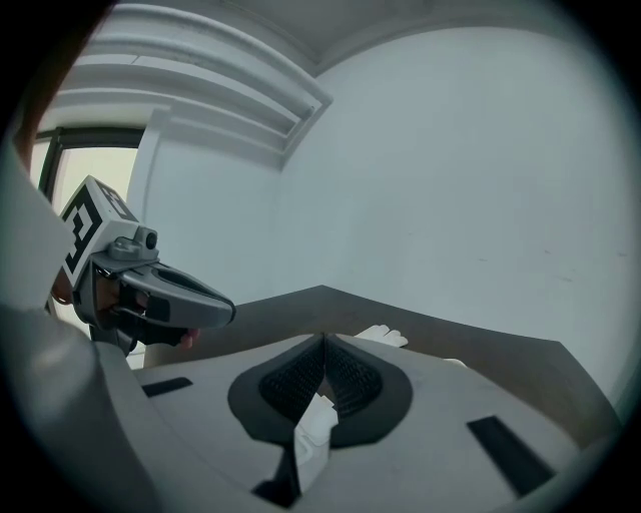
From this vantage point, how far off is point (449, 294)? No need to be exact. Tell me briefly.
51 cm.

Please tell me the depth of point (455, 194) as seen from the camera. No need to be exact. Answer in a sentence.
I'd estimate 48 cm.

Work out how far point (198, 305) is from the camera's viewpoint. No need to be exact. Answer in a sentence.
Its depth is about 10 cm.

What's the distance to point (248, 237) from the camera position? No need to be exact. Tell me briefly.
Roughly 116 cm.

